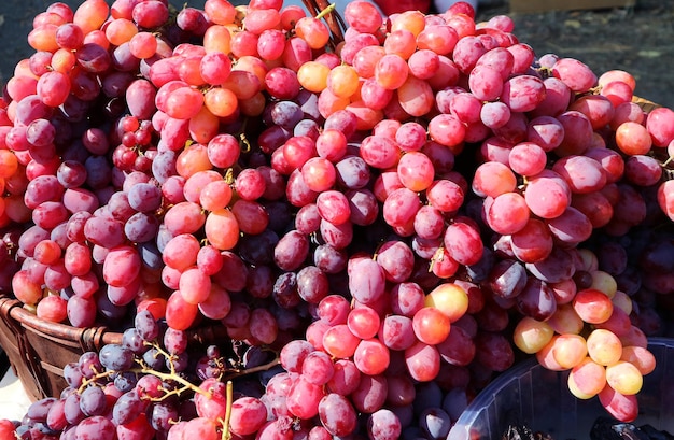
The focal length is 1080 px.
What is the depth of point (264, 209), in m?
0.633
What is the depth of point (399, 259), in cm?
60.4
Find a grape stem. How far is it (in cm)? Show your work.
Position in the image: (253, 369)
Endpoints: (225, 378), (280, 360)
Size in the image = √((280 − 225)² + (378 − 360)²) = 58 px
True size ≈ 3.4 cm
Depth = focal length × true size / size in the image = 1080 × 3.4 / 58 = 63.3 cm
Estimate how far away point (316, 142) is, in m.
0.630
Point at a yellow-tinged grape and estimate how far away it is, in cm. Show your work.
Position in the image: (587, 379)
Endpoints: (574, 395), (599, 365)
Size in the image = √((599 − 574)² + (395 − 365)²) = 39 px
True size ≈ 2.2 cm
Depth = focal length × true size / size in the image = 1080 × 2.2 / 39 = 60.9 cm
